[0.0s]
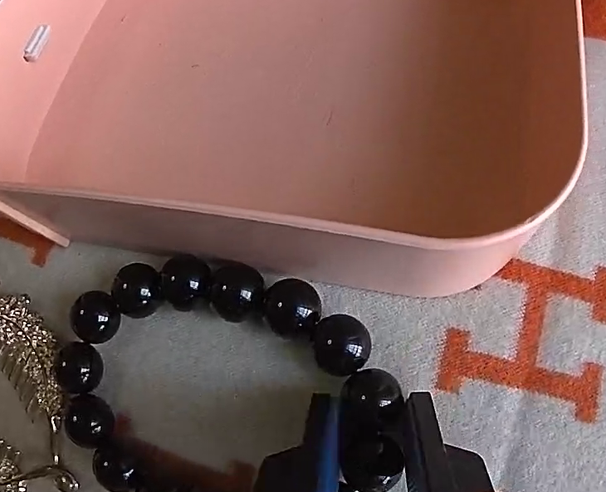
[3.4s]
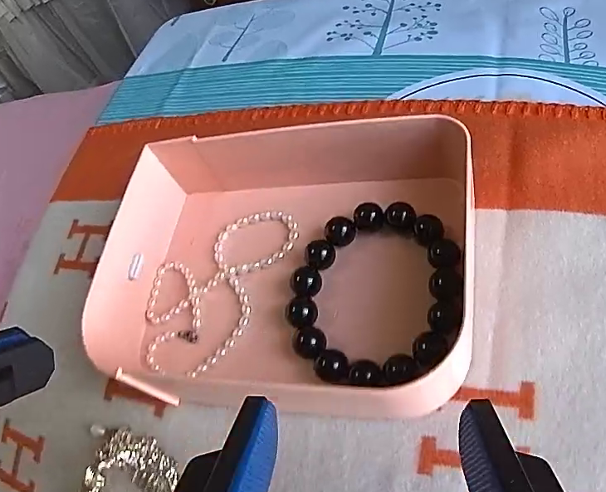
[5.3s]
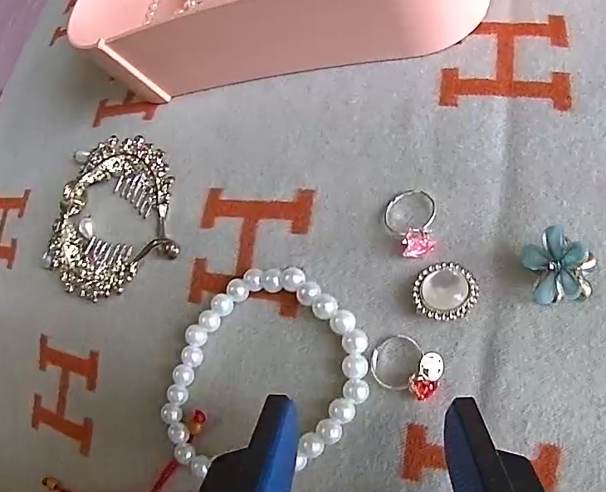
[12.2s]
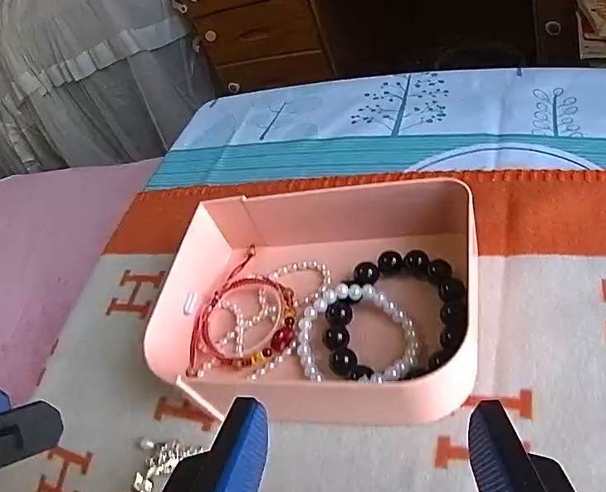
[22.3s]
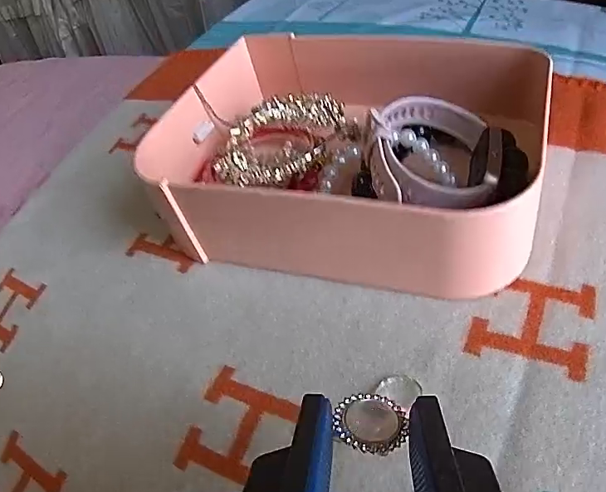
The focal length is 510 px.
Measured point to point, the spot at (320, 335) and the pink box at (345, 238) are 0.039 meters apart.
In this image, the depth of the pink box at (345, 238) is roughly 0.187 meters.
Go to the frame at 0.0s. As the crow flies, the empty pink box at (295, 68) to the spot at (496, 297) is 0.096 meters.
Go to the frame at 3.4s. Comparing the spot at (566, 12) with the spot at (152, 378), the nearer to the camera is the spot at (152, 378).
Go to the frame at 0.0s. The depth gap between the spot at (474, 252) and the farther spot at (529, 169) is 0.041 meters.
